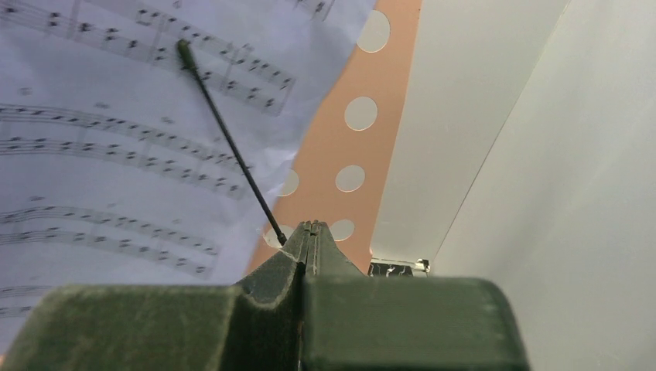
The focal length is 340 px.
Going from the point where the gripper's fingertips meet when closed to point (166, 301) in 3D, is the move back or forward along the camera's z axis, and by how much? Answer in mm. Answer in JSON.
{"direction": "back", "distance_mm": 117}

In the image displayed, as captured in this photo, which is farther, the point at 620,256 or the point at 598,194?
the point at 598,194

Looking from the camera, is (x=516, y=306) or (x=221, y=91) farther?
(x=516, y=306)

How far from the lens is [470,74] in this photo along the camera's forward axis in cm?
59.6

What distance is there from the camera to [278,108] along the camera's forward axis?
176 mm

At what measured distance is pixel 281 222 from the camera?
0.217 m

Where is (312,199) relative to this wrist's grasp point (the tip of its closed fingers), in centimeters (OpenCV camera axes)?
(-0.2, -1.1, 6.5)

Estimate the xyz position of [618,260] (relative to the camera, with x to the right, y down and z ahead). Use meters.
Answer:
(0.346, 0.085, 0.396)

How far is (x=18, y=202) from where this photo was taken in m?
0.158

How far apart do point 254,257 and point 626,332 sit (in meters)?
0.435

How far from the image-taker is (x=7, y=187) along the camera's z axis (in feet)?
0.504

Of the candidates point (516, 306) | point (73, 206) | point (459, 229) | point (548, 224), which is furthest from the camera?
point (459, 229)

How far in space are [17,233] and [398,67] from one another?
212 mm

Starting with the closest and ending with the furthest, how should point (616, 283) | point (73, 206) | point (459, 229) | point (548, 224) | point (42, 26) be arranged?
point (42, 26) < point (73, 206) < point (616, 283) < point (548, 224) < point (459, 229)

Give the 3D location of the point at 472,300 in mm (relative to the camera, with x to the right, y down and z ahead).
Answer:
(14, 11, 32)

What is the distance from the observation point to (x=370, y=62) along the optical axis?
0.178 meters

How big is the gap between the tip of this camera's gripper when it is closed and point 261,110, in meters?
0.069

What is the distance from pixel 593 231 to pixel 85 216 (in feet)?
1.768

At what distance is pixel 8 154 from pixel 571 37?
64.6 cm

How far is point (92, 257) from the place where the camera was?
182 mm

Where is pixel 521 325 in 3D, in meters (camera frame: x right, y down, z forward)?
(0.314, 0.223, 0.542)

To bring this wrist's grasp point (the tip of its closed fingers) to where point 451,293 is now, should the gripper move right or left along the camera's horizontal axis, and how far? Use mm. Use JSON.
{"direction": "right", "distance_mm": 20}

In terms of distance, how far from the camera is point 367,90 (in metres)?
0.185

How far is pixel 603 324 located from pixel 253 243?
0.449 metres

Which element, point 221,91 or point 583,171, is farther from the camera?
point 583,171

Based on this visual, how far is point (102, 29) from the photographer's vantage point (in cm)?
13.7

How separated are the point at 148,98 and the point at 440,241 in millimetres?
820
